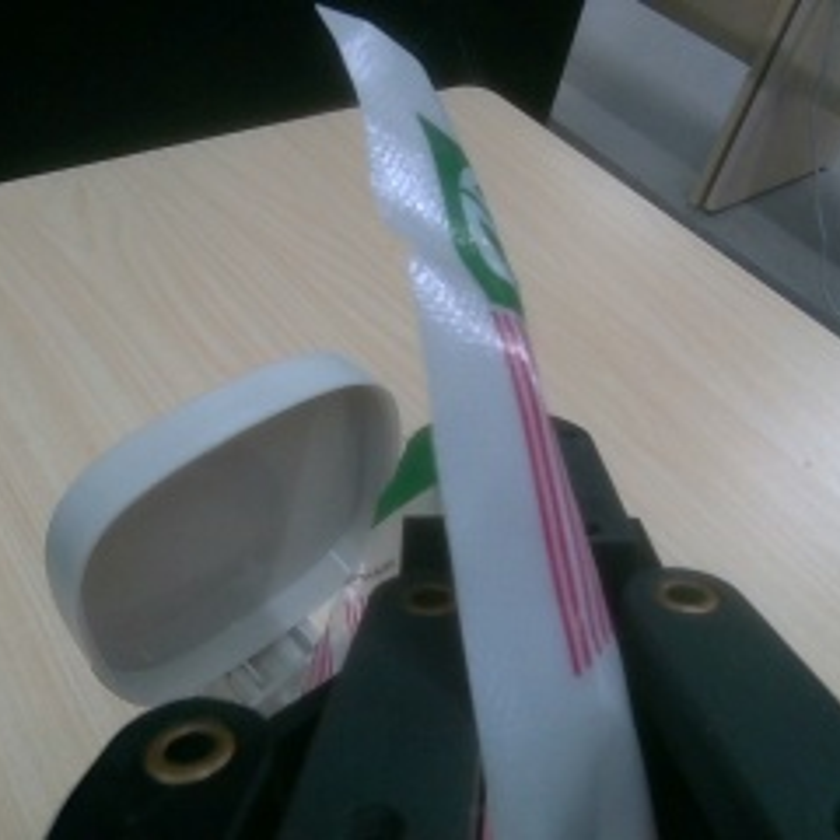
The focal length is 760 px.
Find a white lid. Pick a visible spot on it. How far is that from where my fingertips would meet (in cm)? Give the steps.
Where the fingertips would meet: pixel (500, 464), depth ≈ 11.2 cm
White lid: pixel (211, 516), depth ≈ 14.1 cm
Forward = object depth - fingertip depth = 14.1 - 11.2 = 2.9 cm
Right of the fingertips ≈ -5.1 cm
Down from the fingertips ≈ 1.1 cm
Total distance = √(forward² + right² + down²) = √(2.9² + (-5.1)² + 1.1²) = 6.0 cm
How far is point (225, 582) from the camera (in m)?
0.162
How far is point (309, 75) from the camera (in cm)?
77.2
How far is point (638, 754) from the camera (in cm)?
6.5
